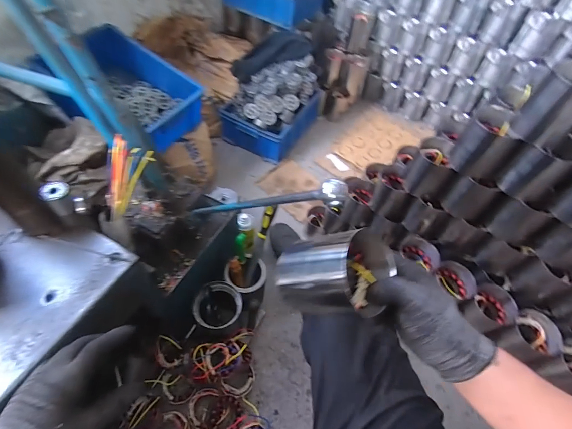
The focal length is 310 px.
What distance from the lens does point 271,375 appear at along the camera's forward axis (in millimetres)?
807

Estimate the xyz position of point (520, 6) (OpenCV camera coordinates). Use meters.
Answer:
(0.814, -0.721, 1.104)

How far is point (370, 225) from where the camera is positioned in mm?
866

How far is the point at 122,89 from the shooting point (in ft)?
3.34

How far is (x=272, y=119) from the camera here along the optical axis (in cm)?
117.1

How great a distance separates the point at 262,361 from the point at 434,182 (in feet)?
2.08

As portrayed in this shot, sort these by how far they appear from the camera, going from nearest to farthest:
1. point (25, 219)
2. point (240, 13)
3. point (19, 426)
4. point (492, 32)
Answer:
point (19, 426)
point (25, 219)
point (492, 32)
point (240, 13)

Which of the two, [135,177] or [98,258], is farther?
[135,177]

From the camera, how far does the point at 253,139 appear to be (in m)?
1.23

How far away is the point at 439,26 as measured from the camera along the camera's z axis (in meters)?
1.27

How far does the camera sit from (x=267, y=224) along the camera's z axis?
0.78m

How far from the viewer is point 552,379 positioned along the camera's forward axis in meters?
0.66

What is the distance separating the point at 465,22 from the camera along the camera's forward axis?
1.22 metres

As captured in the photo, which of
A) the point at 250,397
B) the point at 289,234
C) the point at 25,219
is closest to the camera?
the point at 25,219

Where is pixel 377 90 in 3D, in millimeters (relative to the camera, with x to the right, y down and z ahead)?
(472, -638, 1613)

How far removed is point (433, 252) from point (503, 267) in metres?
0.15

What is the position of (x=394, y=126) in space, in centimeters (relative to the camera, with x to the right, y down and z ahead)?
(52.2, -42.4, 150.3)

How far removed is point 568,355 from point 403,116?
3.957 ft

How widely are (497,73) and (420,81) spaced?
0.30 m

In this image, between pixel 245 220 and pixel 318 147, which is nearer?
pixel 245 220

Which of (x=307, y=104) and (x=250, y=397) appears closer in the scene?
(x=250, y=397)

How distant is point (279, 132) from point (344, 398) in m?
0.98

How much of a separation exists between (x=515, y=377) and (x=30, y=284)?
0.65 metres
